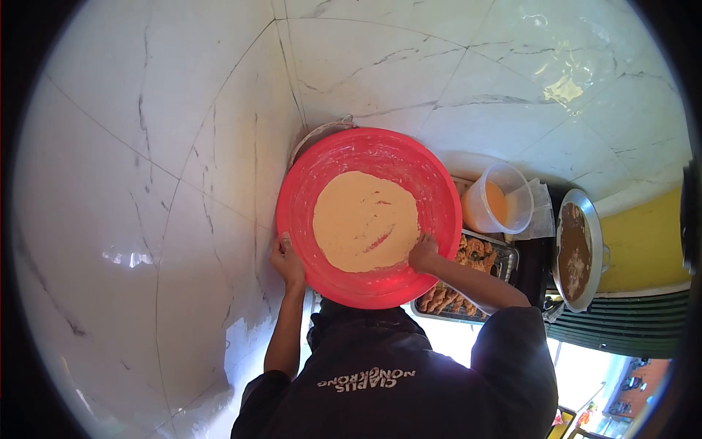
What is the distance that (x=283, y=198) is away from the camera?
1.675ft

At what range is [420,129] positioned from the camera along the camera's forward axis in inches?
20.43

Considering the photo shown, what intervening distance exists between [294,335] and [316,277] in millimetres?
144

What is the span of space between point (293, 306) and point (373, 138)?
1.471 ft

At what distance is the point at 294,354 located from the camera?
1.263ft

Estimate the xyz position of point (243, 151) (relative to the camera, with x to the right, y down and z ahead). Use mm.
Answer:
(-174, -101, 307)

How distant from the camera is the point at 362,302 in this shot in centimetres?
48.5

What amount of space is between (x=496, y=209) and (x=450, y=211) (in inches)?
11.14

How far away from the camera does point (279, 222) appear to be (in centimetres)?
49.8

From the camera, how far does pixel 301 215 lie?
1.934ft

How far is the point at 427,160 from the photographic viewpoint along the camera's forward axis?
0.55m

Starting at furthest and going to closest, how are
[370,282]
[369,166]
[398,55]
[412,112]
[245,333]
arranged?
[369,166], [370,282], [412,112], [245,333], [398,55]

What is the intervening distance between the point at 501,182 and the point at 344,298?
604mm

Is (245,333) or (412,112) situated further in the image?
(412,112)

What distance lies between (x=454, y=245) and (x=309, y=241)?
0.38 m

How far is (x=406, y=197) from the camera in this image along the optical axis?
2.242ft

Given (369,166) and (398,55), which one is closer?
(398,55)

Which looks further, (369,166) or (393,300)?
(369,166)

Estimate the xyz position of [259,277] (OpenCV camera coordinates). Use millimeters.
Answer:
(-216, 138, 459)

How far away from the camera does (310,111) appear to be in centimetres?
51.8

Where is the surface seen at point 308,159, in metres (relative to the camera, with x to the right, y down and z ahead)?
(-0.116, -0.140, 0.538)

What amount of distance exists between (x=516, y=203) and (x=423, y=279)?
43.4 centimetres

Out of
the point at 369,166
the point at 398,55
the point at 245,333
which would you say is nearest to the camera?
the point at 398,55
